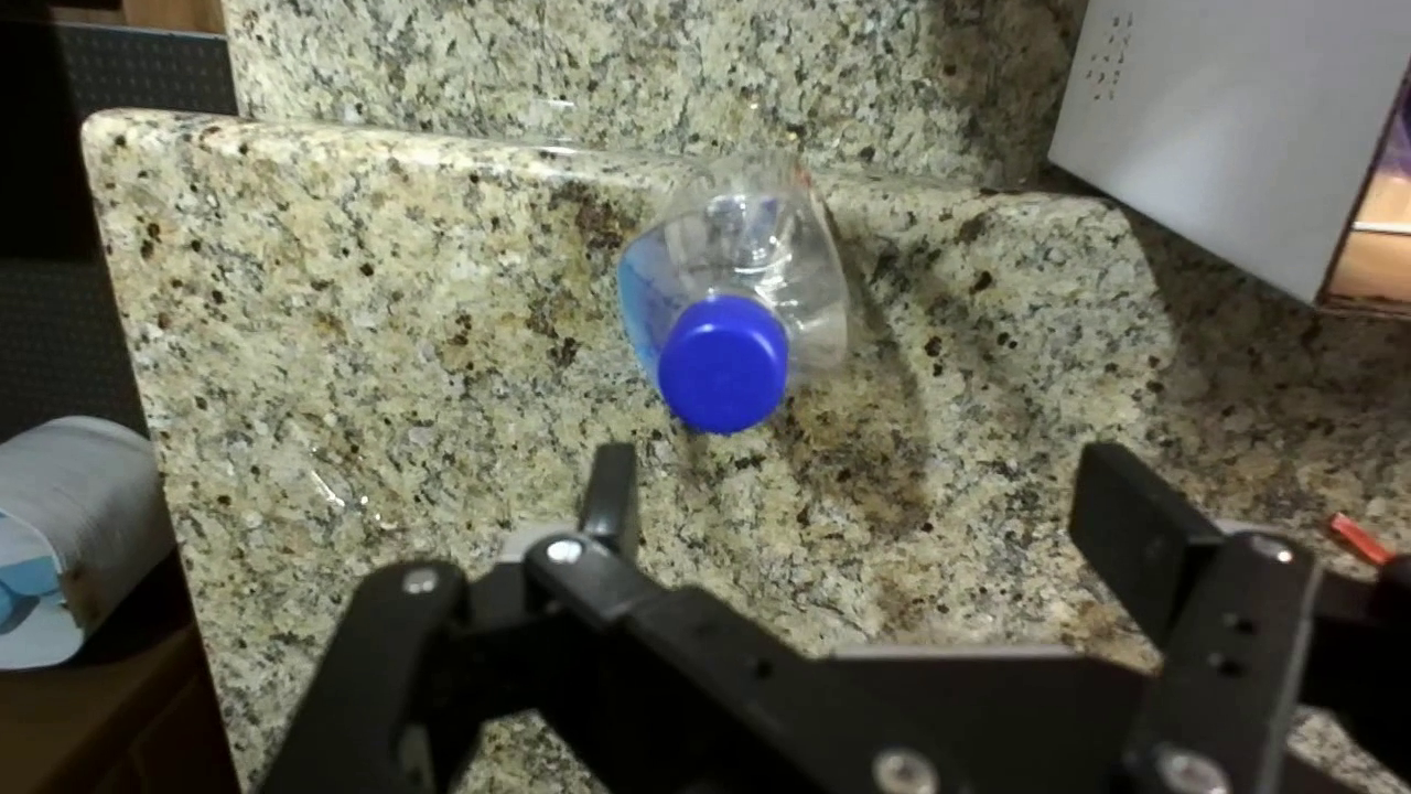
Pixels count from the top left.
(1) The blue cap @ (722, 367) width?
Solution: approx. 2.9 centimeters
